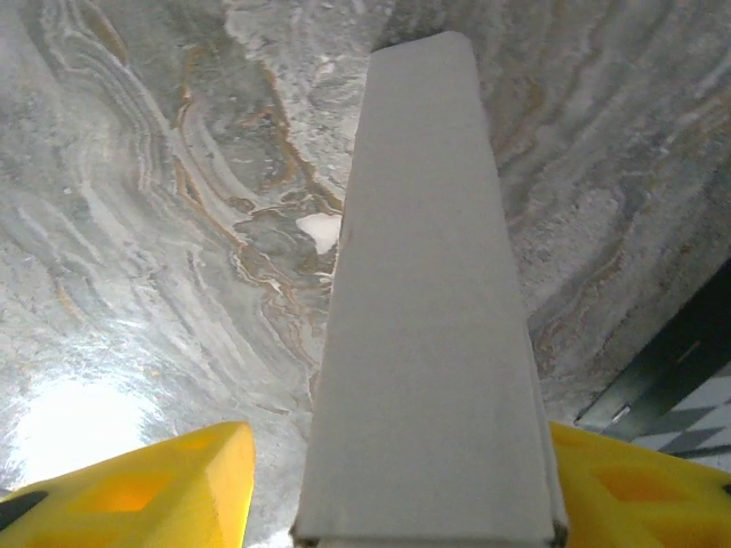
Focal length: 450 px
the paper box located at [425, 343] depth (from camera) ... 71 millimetres.
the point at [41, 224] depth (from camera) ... 158 millimetres.
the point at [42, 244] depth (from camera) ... 164 millimetres.
